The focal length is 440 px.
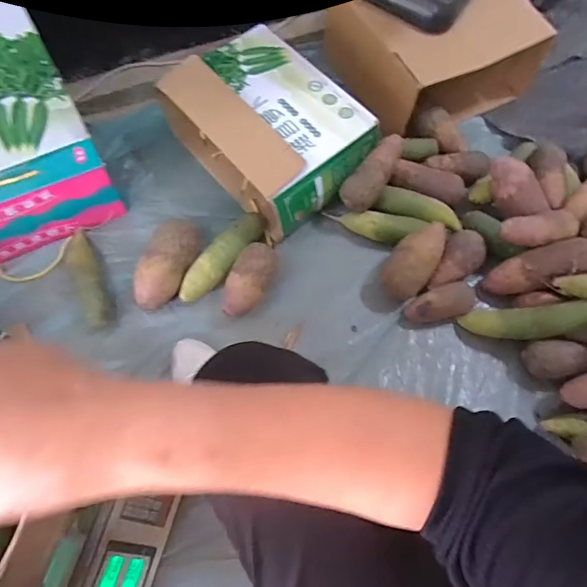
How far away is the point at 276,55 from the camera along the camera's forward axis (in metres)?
0.885

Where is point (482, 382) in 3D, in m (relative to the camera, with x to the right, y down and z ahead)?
(0.332, 0.157, 0.774)

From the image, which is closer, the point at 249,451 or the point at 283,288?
the point at 249,451

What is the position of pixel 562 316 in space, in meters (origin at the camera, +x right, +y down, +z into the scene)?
(0.452, 0.039, 0.739)

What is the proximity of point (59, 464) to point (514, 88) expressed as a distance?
1199 mm

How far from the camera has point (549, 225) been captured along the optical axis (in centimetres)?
79.3

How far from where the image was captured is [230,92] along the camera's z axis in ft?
2.740

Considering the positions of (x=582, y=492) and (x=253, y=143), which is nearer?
(x=582, y=492)

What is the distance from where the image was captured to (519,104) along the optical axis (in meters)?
1.062

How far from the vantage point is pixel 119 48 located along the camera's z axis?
97.3 centimetres

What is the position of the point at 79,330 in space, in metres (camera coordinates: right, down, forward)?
(-0.368, 0.063, 0.754)

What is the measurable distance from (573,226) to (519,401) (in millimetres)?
329

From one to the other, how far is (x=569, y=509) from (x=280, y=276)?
0.659m

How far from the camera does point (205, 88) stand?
838 millimetres

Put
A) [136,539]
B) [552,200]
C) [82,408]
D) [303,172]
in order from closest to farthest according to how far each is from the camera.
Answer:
[82,408], [136,539], [303,172], [552,200]

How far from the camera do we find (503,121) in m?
1.077

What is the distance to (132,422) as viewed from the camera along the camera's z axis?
183 millimetres

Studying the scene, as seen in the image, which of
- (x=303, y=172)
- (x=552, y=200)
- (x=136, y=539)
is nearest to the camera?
(x=136, y=539)

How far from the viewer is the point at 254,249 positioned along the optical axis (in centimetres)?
78.8

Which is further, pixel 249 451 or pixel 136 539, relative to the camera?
pixel 136 539

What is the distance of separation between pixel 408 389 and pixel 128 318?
51.7 centimetres

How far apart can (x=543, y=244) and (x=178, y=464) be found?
31.18 inches

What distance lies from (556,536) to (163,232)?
0.718m
